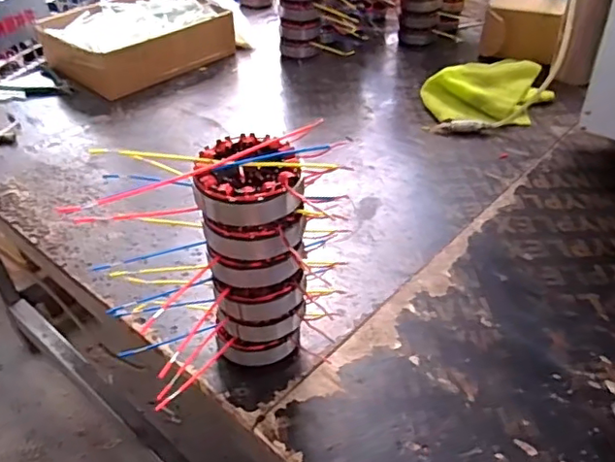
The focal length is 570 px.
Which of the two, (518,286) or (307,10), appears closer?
(518,286)

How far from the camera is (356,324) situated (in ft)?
2.004

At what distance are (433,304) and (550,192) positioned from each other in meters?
0.281

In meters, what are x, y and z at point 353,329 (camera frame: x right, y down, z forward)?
(0.049, 0.105, 0.606)

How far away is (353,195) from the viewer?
0.799 meters

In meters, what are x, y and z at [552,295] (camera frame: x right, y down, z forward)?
(0.277, 0.073, 0.641)

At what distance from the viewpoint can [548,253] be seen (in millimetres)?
689

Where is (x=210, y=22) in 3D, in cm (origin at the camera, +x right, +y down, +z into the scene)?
(-19.4, -41.4, 112.7)

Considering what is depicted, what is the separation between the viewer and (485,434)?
51.1cm

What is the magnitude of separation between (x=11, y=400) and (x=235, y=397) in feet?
2.951

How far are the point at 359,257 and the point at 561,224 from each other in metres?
0.270

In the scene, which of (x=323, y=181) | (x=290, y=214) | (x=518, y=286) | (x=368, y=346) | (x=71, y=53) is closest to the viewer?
(x=290, y=214)

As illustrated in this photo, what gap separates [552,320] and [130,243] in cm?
51.1

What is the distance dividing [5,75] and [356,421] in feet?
4.943

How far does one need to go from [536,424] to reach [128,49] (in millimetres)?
862

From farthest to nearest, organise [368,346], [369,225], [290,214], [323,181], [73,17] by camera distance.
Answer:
[73,17], [323,181], [369,225], [368,346], [290,214]

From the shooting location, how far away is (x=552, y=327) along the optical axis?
60.5 centimetres

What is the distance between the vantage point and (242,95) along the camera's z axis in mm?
1121

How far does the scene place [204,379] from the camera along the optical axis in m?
0.559

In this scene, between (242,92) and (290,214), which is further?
(242,92)

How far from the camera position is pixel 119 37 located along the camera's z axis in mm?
1067

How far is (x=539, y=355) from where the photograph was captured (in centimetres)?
57.8

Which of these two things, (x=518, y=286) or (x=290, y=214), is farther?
(x=518, y=286)
